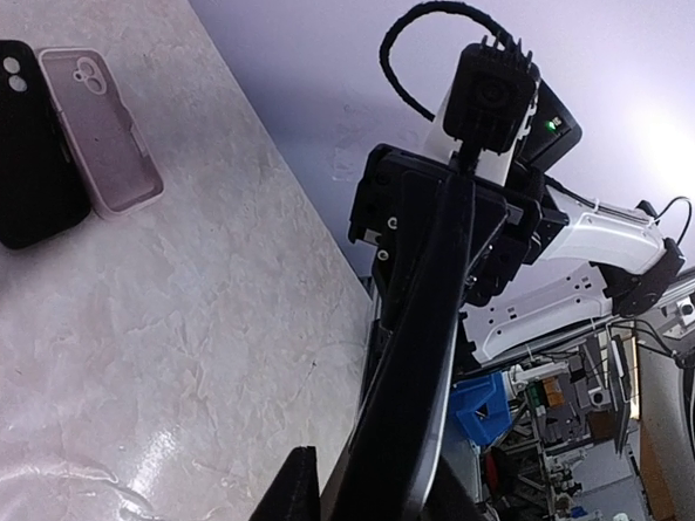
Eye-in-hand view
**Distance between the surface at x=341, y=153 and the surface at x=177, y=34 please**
32 cm.

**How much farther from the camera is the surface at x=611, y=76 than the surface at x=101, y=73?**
22 cm.

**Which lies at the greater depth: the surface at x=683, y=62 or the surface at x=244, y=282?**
The surface at x=683, y=62.

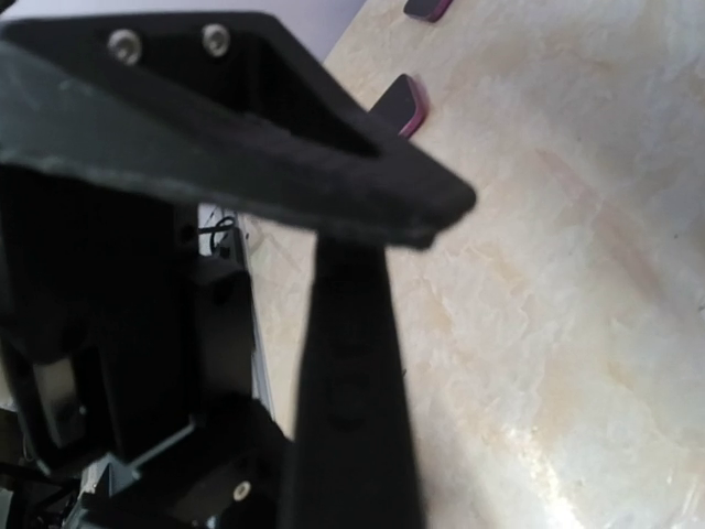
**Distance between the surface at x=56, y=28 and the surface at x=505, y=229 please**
28 cm.

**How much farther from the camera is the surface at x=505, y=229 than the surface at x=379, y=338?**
26 cm.

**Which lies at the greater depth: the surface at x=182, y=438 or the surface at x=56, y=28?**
The surface at x=182, y=438.

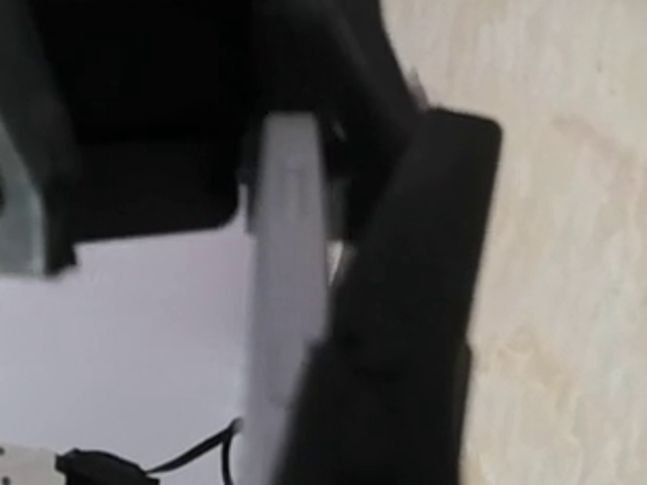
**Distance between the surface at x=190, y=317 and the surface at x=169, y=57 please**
64 cm.

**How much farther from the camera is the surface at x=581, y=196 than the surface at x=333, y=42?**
13 cm.

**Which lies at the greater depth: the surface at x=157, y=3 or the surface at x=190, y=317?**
The surface at x=190, y=317.

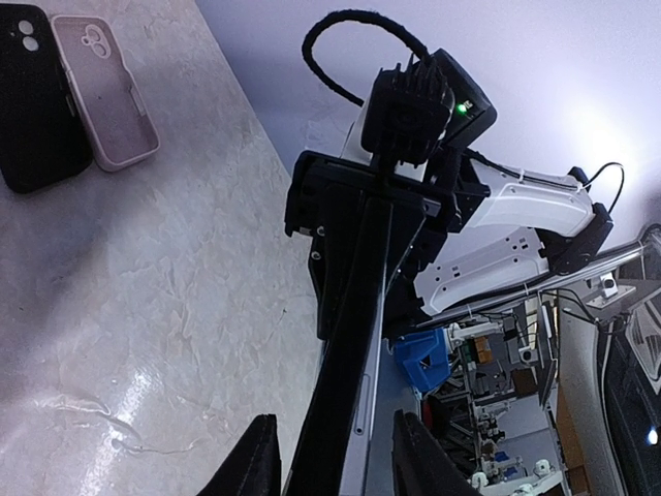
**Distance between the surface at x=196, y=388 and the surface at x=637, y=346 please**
482 cm.

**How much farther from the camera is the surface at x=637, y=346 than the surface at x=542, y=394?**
230 cm.

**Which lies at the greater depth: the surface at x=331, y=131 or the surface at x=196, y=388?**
The surface at x=331, y=131.

